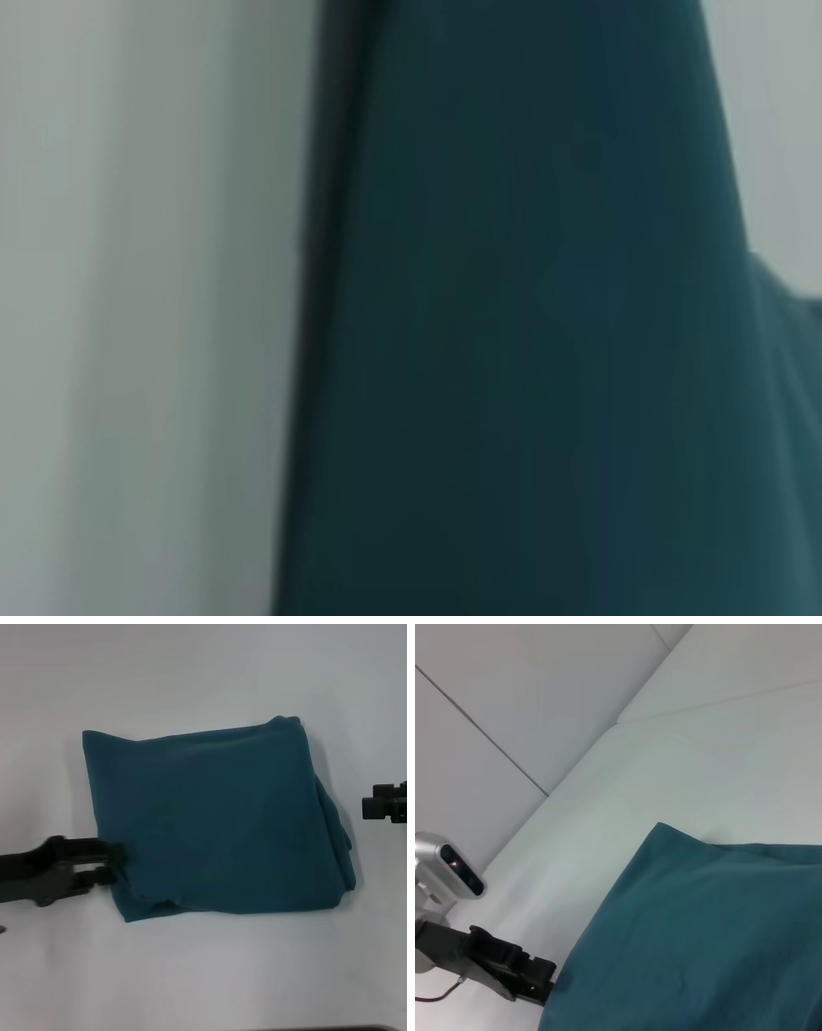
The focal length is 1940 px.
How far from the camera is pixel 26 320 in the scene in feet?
0.53

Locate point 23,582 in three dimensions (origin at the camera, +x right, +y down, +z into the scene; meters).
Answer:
(-0.032, 0.023, 0.159)

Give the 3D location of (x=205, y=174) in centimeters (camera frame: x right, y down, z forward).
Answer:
(-2.1, -1.3, 19.5)

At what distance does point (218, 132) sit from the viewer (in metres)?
0.20

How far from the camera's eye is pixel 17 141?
0.16 m

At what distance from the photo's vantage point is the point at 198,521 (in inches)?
7.43

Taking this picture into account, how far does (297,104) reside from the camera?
0.713ft

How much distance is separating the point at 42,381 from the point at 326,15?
0.256 feet

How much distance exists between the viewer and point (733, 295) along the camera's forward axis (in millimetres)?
200

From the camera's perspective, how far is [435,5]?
221 mm

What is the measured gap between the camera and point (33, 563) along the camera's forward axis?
0.16 metres

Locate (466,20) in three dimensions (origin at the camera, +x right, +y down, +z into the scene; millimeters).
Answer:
(6, -32, 217)

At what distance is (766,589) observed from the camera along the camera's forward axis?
19.1cm
